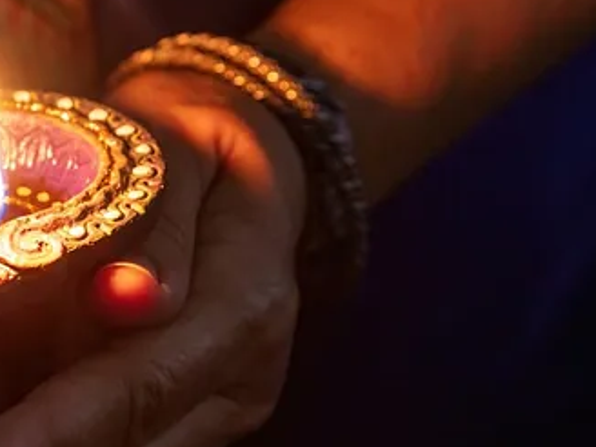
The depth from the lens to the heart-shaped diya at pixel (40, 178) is 53.8 cm.
